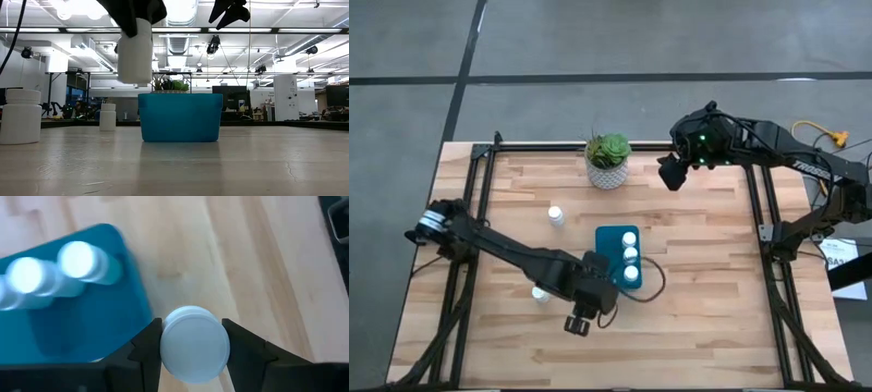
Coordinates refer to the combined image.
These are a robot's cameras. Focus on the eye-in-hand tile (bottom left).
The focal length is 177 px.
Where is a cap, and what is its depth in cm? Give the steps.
Position in the image: (195, 344)
Edges: (161, 337), (229, 353)
Span in pixels = √((229 - 161)² + (353 - 337)²) = 70 px
Actual span ≈ 3.4 cm
Distance = focal length × actual span / span in pixels = 177 × 3.4 / 70 = 8.6 cm
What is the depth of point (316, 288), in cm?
22.9
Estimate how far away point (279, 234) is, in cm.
23.2
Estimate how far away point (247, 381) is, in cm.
7.3
